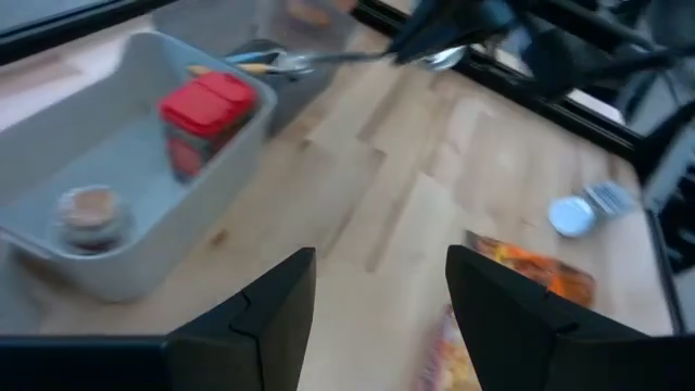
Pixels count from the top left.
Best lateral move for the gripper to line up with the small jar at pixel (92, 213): left.
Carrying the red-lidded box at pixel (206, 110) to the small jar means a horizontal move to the left in the frame.
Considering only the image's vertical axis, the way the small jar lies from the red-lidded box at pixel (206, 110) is down.
